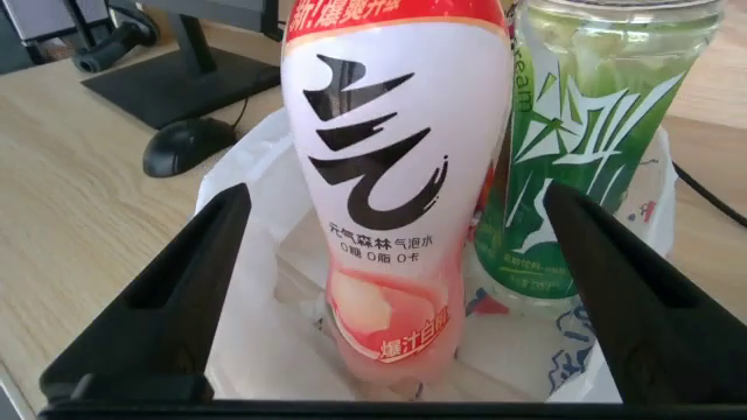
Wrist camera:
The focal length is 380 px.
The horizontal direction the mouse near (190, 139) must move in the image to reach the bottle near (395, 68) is right.
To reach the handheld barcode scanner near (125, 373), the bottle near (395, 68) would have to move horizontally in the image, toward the left.
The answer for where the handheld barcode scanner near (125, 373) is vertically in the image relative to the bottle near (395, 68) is down.
